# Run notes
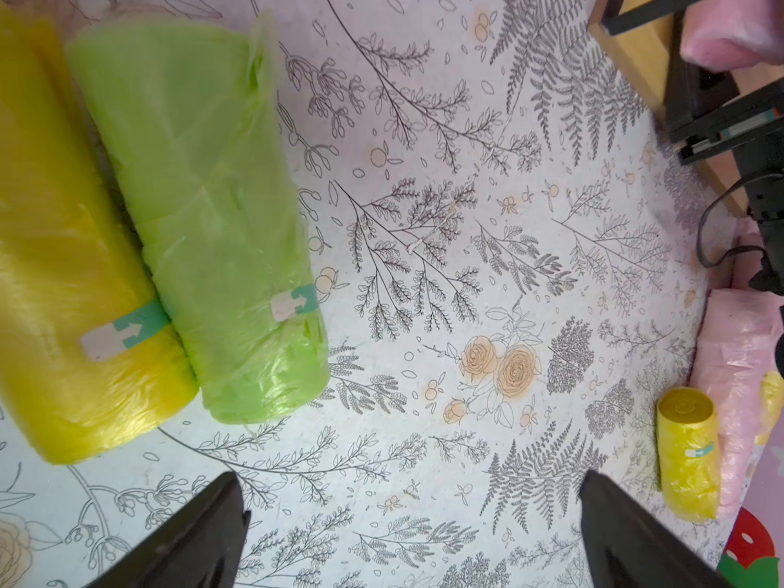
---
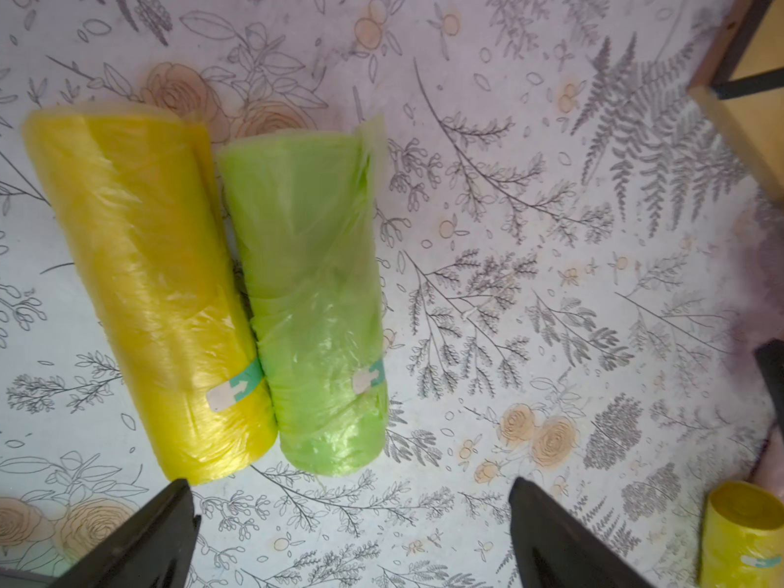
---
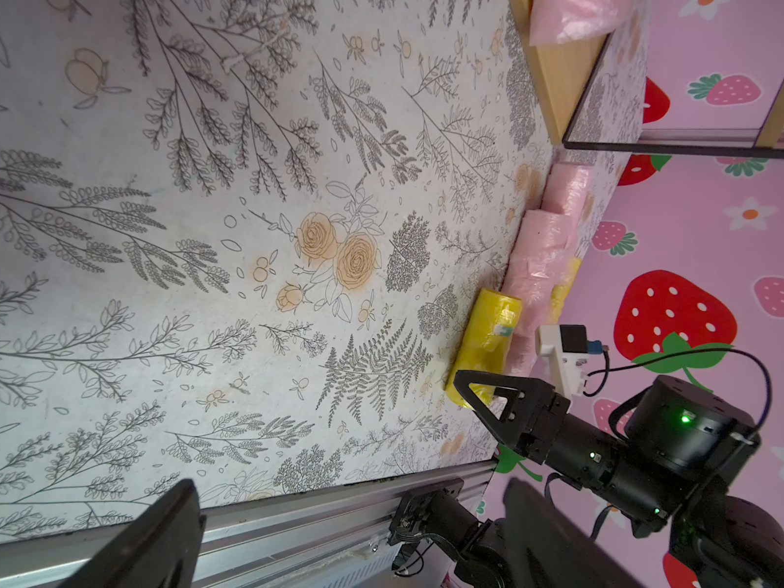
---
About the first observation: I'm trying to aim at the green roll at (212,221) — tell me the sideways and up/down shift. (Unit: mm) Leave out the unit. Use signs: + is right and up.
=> -68, 54
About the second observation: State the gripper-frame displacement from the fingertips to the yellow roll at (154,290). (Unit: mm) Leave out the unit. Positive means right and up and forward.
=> -67, 43, 37
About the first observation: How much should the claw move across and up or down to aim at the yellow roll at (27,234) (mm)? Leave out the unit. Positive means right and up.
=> -111, 56
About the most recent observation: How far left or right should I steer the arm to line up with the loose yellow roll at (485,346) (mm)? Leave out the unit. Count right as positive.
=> 145
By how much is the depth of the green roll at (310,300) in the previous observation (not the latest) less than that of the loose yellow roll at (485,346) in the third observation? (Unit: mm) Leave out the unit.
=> 253
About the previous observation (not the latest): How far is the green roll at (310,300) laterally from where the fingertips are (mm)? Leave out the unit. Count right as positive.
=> -17
